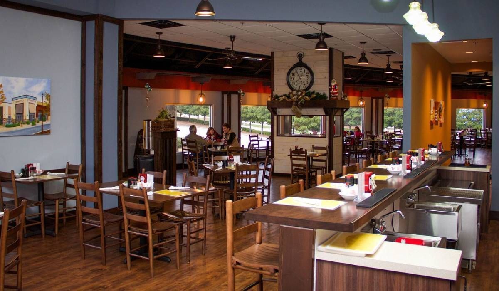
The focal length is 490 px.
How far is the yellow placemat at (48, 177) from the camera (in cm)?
641.6
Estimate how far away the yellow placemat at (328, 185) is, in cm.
411.7
